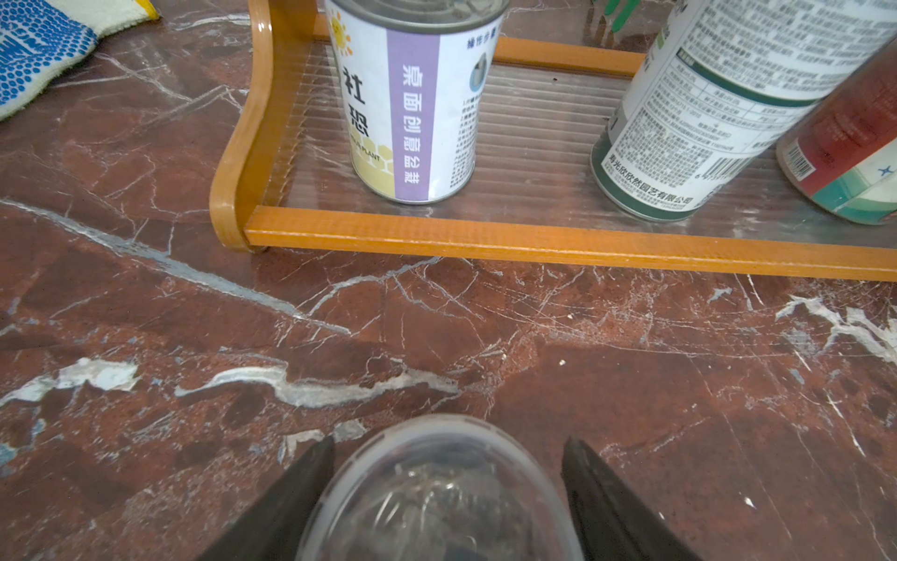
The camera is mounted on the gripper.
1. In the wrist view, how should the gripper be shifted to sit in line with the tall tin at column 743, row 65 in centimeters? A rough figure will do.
Right: 12 centimeters, then up: 10 centimeters
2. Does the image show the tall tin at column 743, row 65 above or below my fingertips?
Above
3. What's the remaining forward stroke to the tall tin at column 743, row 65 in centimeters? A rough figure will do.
8 centimeters
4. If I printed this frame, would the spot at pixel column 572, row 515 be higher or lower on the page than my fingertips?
Lower
